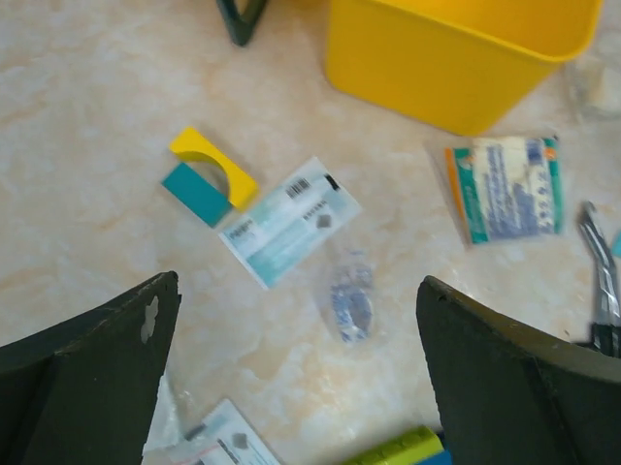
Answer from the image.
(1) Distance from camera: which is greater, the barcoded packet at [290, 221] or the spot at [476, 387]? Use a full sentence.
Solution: Between the barcoded packet at [290, 221] and the spot at [476, 387], the greater distance from the camera belongs to the barcoded packet at [290, 221].
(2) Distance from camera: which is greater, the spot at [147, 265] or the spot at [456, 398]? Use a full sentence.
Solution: Between the spot at [147, 265] and the spot at [456, 398], the greater distance from the camera belongs to the spot at [147, 265].
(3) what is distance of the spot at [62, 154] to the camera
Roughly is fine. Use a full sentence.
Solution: The camera sees the spot at [62, 154] at a depth of 14 inches.
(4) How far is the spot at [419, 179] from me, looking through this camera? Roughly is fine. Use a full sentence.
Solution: The distance between the lens and the spot at [419, 179] is 14 inches.
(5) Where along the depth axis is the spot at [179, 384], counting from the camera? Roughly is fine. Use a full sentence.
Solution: The depth of the spot at [179, 384] is 13 inches.
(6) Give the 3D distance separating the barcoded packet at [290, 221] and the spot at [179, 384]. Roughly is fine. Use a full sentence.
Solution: In the real scene, the barcoded packet at [290, 221] and the spot at [179, 384] are separated by 6 inches, point to point.
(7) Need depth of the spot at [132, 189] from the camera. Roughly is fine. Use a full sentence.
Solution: The camera's distance to the spot at [132, 189] comes out to 14 inches.
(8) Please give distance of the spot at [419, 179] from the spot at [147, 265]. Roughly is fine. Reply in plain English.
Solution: Straight-line distance, the spot at [419, 179] to the spot at [147, 265]: 9 inches.
